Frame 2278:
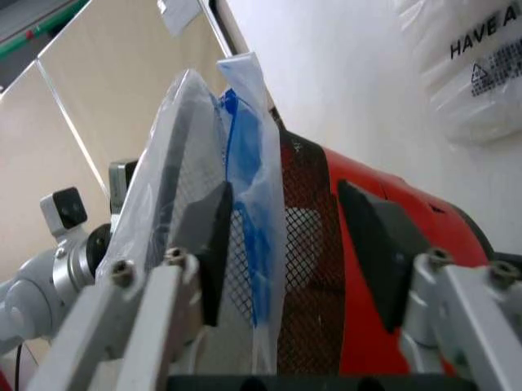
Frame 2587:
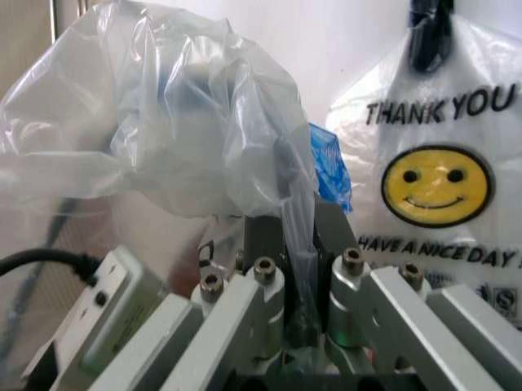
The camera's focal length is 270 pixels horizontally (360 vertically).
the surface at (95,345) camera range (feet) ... 0.4
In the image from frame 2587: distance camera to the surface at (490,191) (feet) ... 1.1
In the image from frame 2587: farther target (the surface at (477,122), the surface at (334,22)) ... surface at (334,22)
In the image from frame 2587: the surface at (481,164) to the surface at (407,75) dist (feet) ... 0.4
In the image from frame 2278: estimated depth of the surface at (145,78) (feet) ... 6.6
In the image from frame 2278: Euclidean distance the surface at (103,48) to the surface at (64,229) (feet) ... 7.1
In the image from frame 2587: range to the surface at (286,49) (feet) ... 1.6
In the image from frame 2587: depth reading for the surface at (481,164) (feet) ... 1.1
